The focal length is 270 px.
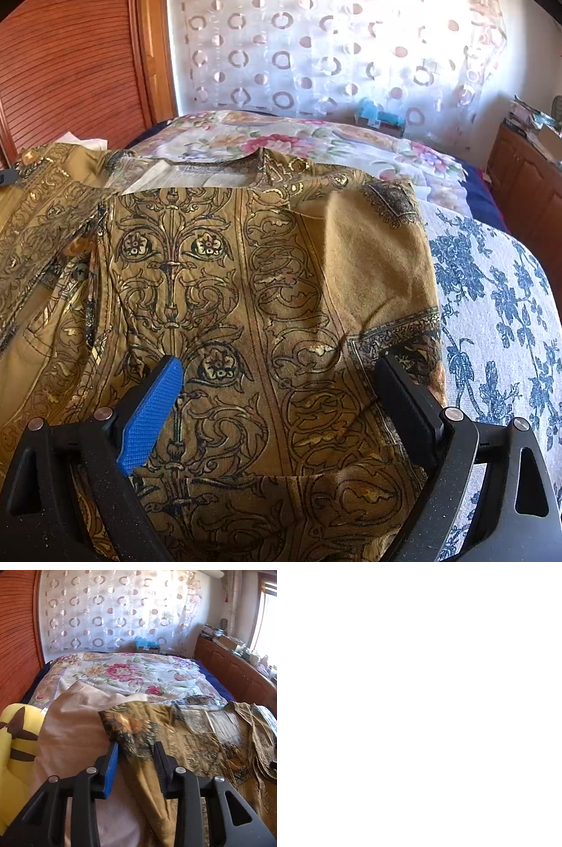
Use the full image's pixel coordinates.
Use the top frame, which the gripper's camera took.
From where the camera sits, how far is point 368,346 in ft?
0.374

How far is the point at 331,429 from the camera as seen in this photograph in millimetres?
94

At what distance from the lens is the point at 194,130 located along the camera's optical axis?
0.991 meters

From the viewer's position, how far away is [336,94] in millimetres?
1461

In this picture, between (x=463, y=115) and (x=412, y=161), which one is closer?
(x=412, y=161)

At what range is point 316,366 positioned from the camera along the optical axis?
0.110 m

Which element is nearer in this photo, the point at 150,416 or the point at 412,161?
the point at 150,416

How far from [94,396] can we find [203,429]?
0.193 feet

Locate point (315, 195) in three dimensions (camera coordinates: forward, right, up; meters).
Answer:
(0.181, 0.024, 0.060)

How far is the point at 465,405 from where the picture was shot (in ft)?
0.329

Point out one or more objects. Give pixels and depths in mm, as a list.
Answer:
- mustard patterned shirt [267,277]: 141 mm

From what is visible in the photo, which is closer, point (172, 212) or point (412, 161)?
point (172, 212)

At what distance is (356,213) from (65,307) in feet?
0.643

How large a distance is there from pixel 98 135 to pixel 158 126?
348 millimetres

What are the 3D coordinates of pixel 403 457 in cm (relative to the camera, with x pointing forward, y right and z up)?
(8.0, 4.9, -6.9)

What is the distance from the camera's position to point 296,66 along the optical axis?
1.367 m

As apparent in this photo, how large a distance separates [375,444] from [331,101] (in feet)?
6.392

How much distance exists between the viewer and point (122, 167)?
24.0cm
